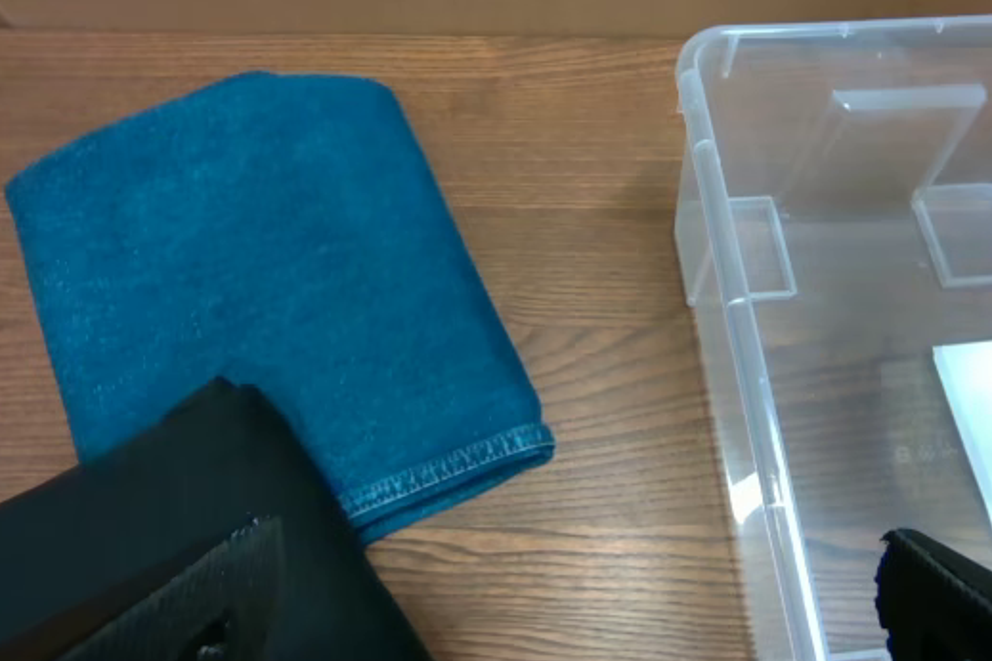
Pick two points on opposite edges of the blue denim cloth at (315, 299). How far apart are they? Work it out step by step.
True size: about 22.5 cm
Endpoints: (65, 409), (459, 237)
Apparent size = sqrt((459 - 65)^2 + (409 - 237)^2) = 430 px
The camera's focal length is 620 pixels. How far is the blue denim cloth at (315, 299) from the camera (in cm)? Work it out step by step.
Distance from the camera = focal length * true size / apparent size = 620 * 22.5 / 430 = 32.4 cm
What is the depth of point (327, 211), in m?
0.354
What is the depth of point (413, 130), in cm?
45.5
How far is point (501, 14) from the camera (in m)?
0.479
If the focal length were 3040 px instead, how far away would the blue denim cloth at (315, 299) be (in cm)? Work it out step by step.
Distance from the camera = focal length * true size / apparent size = 3040 * 22.5 / 430 = 159.1 cm
